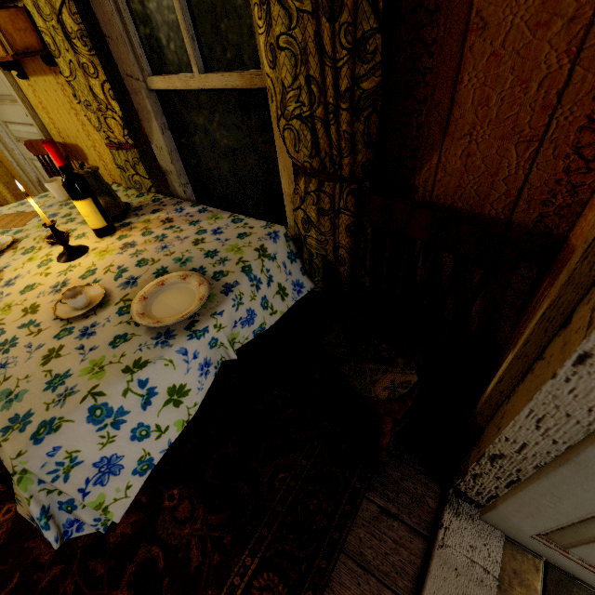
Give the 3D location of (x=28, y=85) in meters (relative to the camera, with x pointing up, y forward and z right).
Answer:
(1.61, 2.26, -2.04)

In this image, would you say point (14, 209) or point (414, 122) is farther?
point (14, 209)

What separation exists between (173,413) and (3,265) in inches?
51.1

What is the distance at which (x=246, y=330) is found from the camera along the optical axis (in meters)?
1.25

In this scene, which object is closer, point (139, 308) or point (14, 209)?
point (139, 308)

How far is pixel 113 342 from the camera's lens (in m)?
1.04

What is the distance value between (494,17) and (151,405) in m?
1.49

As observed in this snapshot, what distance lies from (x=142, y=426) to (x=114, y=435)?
0.08 meters

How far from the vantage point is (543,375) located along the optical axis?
0.70 meters

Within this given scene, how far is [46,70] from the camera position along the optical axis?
2.00 meters

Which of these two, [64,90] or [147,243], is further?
[64,90]

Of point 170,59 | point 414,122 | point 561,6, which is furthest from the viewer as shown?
point 170,59

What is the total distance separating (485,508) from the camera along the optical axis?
120cm

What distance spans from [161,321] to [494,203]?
1.24 metres

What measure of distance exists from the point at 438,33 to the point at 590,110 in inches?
17.8

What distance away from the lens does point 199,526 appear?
1.35m

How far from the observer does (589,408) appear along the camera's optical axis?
0.65 meters

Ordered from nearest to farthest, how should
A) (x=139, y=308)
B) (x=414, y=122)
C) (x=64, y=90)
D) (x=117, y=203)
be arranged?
(x=414, y=122) < (x=139, y=308) < (x=117, y=203) < (x=64, y=90)

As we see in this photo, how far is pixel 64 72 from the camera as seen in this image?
5.34 ft

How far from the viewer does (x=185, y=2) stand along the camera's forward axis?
125 centimetres

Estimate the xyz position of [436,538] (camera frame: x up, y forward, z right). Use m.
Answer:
(-0.98, 1.21, 0.57)

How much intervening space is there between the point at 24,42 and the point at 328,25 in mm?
1933

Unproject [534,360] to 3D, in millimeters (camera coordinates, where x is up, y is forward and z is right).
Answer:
(-171, 811, 645)
